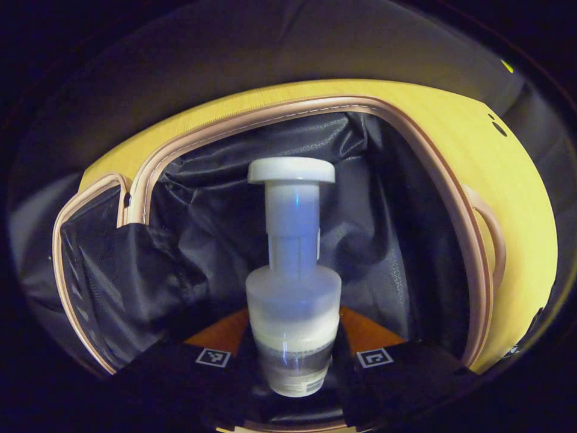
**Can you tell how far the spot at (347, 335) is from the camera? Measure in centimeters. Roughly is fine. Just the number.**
7

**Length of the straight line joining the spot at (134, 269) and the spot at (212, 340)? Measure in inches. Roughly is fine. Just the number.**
3

